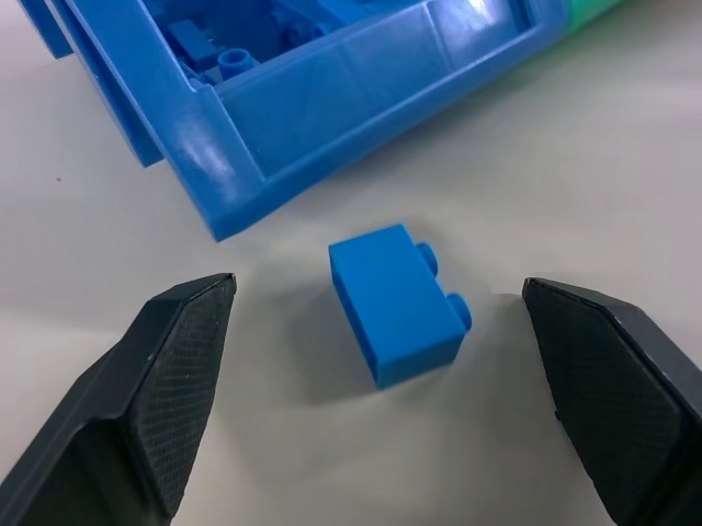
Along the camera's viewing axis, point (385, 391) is 9.6 cm out.
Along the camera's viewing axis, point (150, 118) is 8.2 cm out.
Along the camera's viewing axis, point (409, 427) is 9.1 cm out.
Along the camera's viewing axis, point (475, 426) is 8.9 cm out.
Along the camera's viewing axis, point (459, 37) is 10.2 cm out.
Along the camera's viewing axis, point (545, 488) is 8.0 cm out.
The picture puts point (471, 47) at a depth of 10.3 cm.
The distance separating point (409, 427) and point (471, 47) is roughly 9.0 cm.
